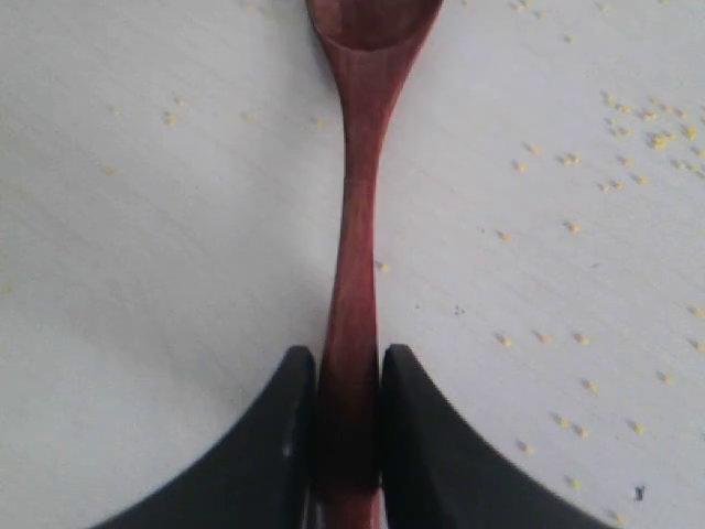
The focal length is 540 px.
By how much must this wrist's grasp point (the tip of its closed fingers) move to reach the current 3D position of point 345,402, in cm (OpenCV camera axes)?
(0.0, -0.3, -2.3)

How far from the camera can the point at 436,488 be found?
68mm

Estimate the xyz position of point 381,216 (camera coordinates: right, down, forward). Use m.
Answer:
(0.008, -0.006, 0.141)

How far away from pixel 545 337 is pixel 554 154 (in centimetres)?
4.8

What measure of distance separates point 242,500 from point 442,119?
112 mm

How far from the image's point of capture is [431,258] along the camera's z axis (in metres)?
0.138

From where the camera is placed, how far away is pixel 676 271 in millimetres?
137

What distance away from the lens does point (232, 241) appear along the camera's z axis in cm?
14.0

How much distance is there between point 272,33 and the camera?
6.11 inches

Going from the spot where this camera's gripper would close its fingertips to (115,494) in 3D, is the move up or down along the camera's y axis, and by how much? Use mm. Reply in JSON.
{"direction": "down", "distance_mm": 26}

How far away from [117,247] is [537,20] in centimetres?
13.0

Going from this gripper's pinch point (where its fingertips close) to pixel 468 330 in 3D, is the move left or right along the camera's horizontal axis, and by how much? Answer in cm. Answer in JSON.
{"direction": "right", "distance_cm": 3.0}

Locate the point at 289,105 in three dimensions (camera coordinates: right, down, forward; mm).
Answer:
(-17, -37, 150)

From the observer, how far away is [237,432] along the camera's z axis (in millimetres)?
82

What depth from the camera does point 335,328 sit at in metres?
0.102

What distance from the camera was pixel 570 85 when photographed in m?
0.150

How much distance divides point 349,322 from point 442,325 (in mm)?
40

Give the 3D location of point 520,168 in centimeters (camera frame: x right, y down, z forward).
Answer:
(4.5, -1.9, 14.4)

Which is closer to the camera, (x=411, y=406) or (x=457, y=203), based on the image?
(x=411, y=406)

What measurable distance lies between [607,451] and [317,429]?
0.072 m

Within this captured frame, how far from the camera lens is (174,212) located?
14.2 cm

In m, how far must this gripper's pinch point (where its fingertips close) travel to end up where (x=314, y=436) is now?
0.023

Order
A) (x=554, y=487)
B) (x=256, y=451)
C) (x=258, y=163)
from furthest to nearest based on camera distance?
(x=258, y=163), (x=554, y=487), (x=256, y=451)

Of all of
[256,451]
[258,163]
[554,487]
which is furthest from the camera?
[258,163]

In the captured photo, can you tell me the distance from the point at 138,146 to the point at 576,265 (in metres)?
0.119

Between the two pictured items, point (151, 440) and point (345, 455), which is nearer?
point (345, 455)
